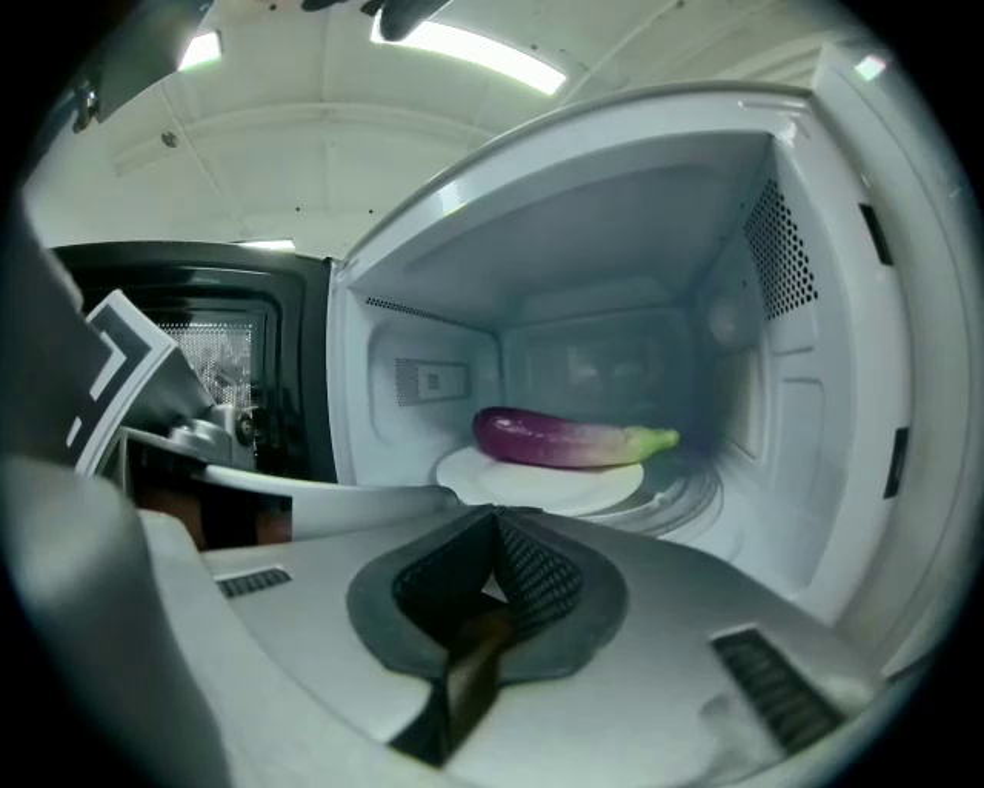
the eggplant width, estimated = 3.2 centimeters
farthest of the white plate and the eggplant = The eggplant
line length the white plate @ x=477, y=477 to the eggplant @ x=508, y=433 = 4.6 centimeters
